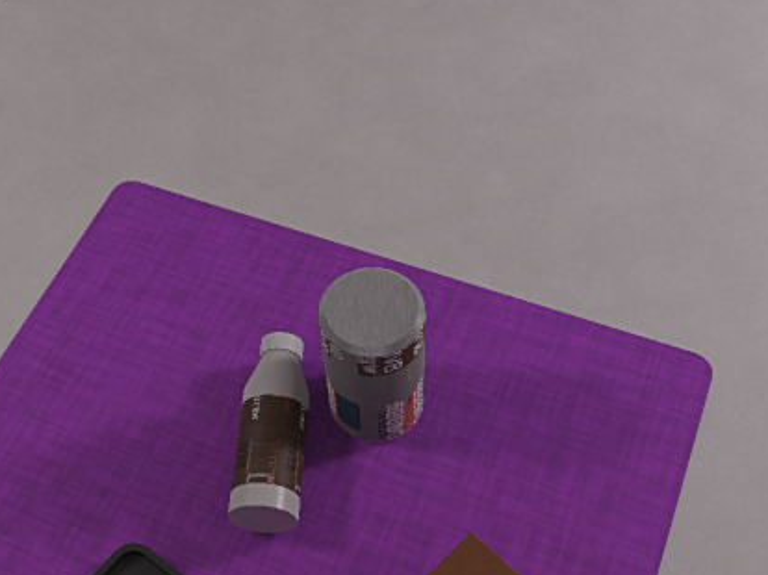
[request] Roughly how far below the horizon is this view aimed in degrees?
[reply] 56 deg.
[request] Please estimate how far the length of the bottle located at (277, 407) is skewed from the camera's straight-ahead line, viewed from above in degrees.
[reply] 4 deg.
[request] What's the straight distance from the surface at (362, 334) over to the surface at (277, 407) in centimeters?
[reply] 9.7 centimetres.
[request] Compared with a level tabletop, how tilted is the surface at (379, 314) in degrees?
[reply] 0 deg.
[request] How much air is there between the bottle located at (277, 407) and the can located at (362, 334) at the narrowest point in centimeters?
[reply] 1.3 centimetres.
